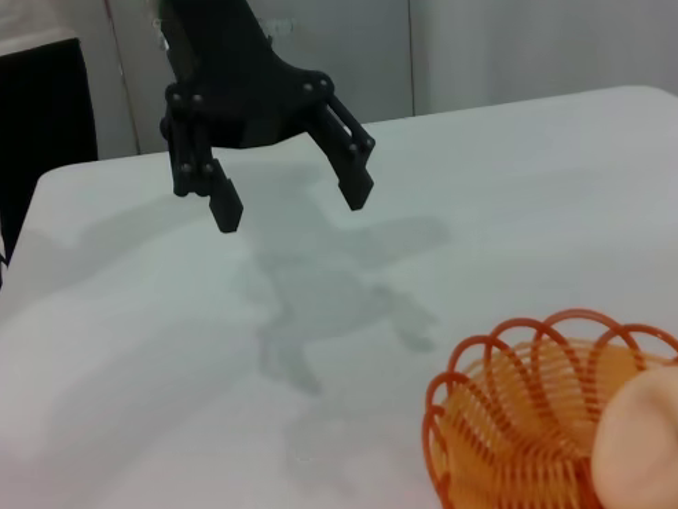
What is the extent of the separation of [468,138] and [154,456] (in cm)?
46.3

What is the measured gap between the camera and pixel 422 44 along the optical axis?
200.5 centimetres

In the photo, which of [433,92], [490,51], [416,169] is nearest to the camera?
[416,169]

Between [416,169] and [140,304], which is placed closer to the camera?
[140,304]

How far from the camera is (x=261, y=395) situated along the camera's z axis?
441 mm

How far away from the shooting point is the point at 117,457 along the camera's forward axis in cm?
40.3

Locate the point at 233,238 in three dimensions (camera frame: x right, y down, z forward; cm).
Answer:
(-7.7, -1.2, 60.5)

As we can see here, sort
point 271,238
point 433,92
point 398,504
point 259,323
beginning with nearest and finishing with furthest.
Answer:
point 398,504 < point 259,323 < point 271,238 < point 433,92

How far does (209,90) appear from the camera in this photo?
0.36m

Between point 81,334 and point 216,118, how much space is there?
204 millimetres

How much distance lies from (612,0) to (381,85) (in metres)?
1.11

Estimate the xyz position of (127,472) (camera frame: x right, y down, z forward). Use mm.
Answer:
(-99, 102, 394)

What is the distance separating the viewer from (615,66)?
111.7cm

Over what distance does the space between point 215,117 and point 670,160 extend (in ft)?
1.52

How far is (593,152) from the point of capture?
2.349ft

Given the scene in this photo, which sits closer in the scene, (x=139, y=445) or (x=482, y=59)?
(x=139, y=445)

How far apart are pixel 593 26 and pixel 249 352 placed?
88.2 cm

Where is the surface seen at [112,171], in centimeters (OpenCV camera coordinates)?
(-20.3, -7.4, 74.0)

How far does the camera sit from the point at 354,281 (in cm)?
54.0

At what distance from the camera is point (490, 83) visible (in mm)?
1610

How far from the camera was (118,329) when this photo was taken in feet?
1.66

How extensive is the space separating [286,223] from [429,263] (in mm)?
123
